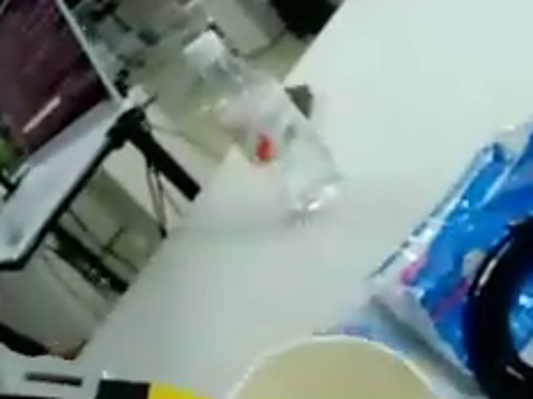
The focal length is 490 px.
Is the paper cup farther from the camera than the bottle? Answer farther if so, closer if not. Closer.
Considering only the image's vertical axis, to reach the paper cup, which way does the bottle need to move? Down.
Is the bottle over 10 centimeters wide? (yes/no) No.
